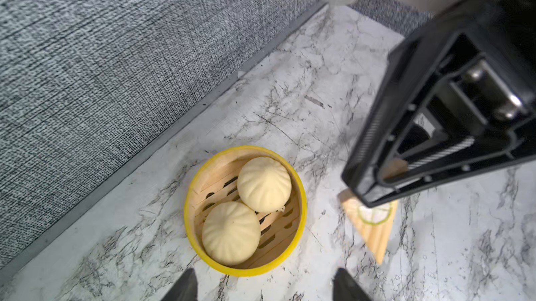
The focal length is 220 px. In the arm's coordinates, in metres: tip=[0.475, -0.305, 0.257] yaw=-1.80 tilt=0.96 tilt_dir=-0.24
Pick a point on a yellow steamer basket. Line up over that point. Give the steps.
Yellow steamer basket: at (212, 188)
Where the gripper would land: (258, 282)
Error right in the picture: about -0.070 m
Error up in the picture: about 0.120 m
Picture right, in the arm's axes = (cos(yaw), sin(yaw)) = (cos(-1.80), sin(-1.80)) = (-0.227, -0.974)
Picture up, in the arm's axes = (-sin(yaw), cos(yaw)) = (0.974, -0.227)
Move = error right * picture right + error up * picture up = -0.070 * (-0.227, -0.974) + 0.120 * (0.974, -0.227) = (0.133, 0.041) m
New position = tip + move = (0.475, -0.305) + (0.133, 0.041) = (0.608, -0.264) m
Distance to move = sqrt(0.133^2 + 0.041^2) = 0.139 m
Already lined up (within 0.02 m)? 0.139 >= 0.02, so no
